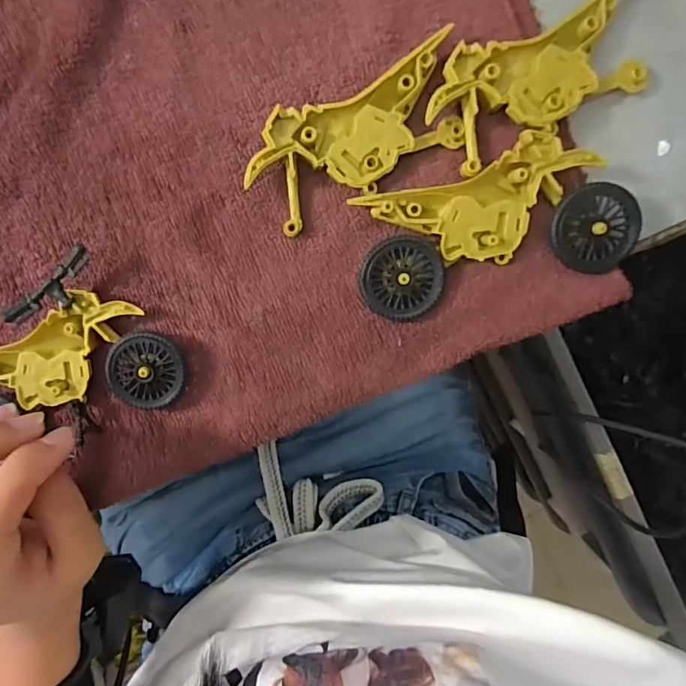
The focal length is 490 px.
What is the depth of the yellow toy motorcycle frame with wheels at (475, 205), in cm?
22.2
